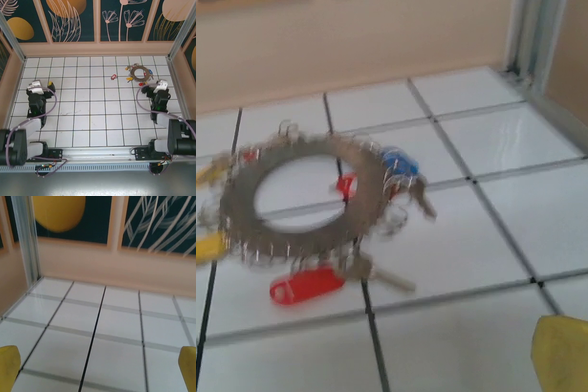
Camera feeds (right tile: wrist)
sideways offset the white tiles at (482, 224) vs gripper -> right: 9.7 cm
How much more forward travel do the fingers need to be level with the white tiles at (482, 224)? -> approximately 15.7 cm
